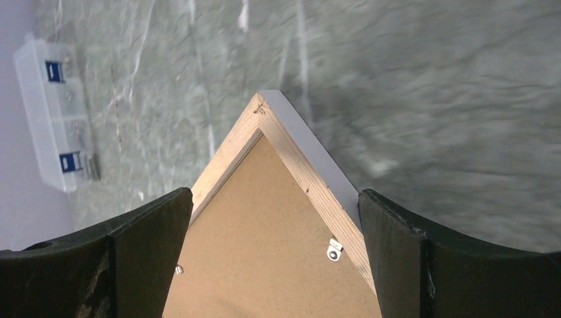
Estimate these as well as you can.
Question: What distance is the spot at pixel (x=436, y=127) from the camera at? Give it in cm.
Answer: 13.0 cm

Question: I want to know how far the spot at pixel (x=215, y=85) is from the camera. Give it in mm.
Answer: 219 mm

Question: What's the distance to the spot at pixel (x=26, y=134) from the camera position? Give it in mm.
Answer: 511 mm

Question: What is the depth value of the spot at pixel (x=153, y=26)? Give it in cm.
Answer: 25.8 cm

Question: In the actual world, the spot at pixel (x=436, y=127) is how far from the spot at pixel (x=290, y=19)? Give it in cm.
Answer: 10.1 cm

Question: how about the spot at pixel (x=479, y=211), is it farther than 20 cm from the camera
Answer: no

